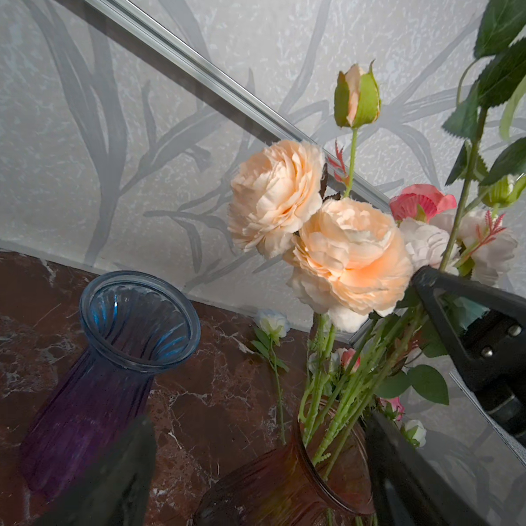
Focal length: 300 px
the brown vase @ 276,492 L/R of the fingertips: right
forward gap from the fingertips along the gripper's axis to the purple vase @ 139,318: 17.1 cm
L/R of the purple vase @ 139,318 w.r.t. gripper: left
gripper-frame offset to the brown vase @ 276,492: right: 1.7 cm, down: 21.9 cm, forward: 9.4 cm
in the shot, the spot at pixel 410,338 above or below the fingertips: above
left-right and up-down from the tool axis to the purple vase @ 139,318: left: 11.7 cm, down: 8.9 cm
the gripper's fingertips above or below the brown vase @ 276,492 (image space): above
